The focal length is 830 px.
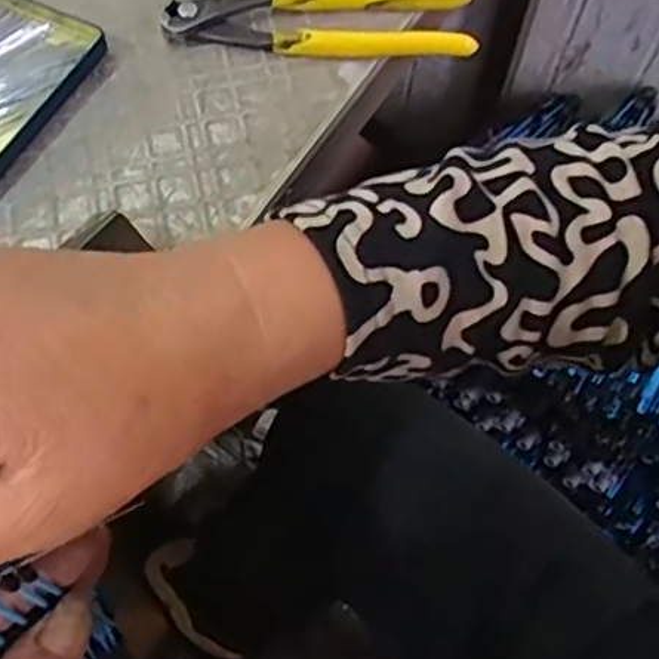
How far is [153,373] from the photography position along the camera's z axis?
19.7 centimetres

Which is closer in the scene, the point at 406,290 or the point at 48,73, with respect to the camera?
the point at 406,290

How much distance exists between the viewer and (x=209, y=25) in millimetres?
447

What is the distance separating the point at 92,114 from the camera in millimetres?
423

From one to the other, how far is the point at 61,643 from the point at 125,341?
113 mm

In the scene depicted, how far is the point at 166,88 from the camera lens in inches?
17.05

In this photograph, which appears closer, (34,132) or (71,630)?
(71,630)

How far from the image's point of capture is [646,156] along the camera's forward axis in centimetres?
27.8

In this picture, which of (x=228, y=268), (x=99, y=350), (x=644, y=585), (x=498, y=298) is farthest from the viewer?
(x=644, y=585)

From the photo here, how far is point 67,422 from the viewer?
0.18 metres

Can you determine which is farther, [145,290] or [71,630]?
[71,630]

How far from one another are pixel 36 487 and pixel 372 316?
98mm

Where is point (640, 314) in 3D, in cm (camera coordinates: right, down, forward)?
(10.5, -0.5, 28.8)

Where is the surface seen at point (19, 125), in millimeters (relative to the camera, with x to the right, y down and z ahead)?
(-158, -105, 417)

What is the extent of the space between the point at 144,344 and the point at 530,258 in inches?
4.93

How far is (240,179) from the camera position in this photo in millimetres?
408

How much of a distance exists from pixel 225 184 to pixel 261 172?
19 millimetres

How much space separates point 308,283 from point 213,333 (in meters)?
0.03

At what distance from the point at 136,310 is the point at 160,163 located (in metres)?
0.22

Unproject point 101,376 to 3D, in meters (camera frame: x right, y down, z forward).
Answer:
(-0.053, 0.011, 0.190)

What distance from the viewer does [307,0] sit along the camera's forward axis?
1.483 ft

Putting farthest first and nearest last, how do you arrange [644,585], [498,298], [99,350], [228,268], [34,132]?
1. [644,585]
2. [34,132]
3. [498,298]
4. [228,268]
5. [99,350]

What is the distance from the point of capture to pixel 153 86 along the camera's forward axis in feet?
1.42
